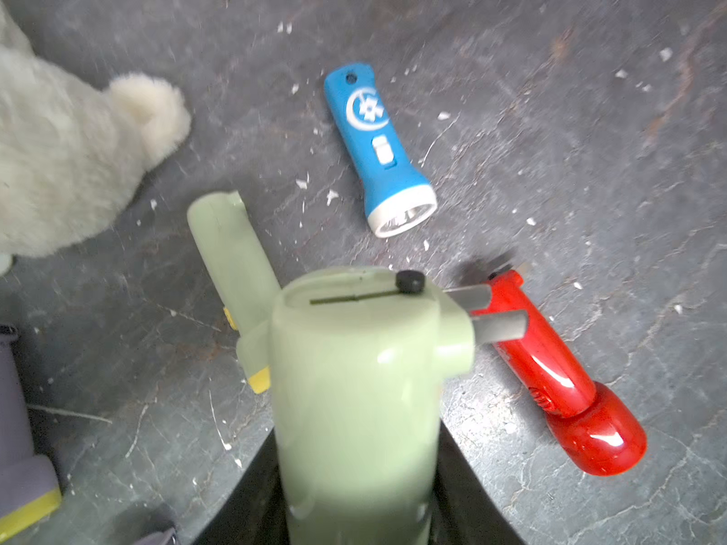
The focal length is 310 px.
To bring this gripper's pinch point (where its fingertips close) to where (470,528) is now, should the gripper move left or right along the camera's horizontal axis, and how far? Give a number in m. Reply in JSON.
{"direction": "right", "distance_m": 0.023}

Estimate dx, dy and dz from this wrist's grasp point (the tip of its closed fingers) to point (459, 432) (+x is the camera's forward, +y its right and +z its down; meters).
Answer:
(0.125, 0.069, 0.059)

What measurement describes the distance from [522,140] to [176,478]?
350 mm

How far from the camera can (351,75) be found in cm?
21.8

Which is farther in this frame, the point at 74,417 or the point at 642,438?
the point at 74,417

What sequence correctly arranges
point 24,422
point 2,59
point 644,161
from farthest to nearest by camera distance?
point 644,161 → point 24,422 → point 2,59

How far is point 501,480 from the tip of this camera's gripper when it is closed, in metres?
0.180

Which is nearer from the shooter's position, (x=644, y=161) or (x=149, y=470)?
(x=149, y=470)

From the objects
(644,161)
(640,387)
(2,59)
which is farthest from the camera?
(644,161)

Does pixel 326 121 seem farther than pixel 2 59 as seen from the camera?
Yes

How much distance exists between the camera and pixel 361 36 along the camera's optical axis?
25.5 centimetres

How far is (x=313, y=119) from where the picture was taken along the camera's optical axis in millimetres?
243

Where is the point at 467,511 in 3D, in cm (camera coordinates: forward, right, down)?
(6.7, 2.2, 4.7)

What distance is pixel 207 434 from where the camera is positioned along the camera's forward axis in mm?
213

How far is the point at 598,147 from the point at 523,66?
0.091 metres

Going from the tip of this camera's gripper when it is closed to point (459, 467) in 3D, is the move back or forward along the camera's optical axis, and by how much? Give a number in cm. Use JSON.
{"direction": "back", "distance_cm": 1.9}

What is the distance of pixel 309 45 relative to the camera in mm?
251

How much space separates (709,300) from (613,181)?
0.111 meters

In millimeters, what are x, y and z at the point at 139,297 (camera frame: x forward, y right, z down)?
(221, -163, 17)

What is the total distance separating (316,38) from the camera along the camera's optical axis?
252 millimetres

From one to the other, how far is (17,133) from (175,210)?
9.1cm

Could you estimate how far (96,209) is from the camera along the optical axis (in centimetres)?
18.1

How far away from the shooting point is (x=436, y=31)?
259mm

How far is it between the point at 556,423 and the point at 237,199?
251mm

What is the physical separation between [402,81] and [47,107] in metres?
0.233

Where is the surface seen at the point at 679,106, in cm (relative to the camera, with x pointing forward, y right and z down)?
(26.3, 27.4, -13.5)

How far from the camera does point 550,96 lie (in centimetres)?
25.7
